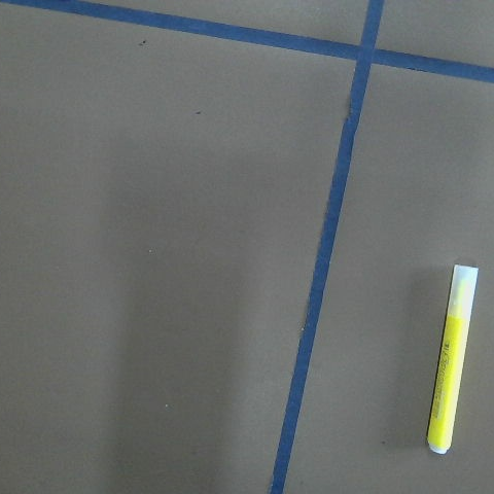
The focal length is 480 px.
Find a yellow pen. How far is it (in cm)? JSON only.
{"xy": [464, 275], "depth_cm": 33.1}
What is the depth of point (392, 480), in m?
0.347
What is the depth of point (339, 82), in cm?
33.6
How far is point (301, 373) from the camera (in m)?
0.349
